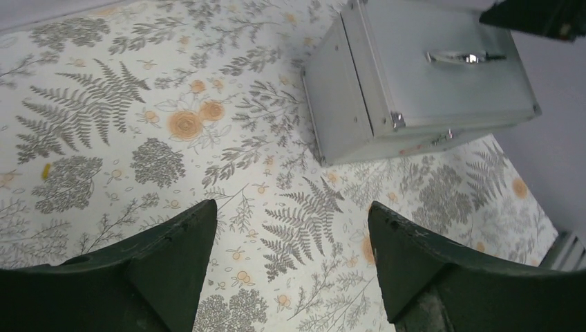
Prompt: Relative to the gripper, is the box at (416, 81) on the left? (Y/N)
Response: N

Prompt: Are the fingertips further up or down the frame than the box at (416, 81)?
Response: down

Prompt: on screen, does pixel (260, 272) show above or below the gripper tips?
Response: below

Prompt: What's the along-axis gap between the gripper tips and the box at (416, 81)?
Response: 0.199 m

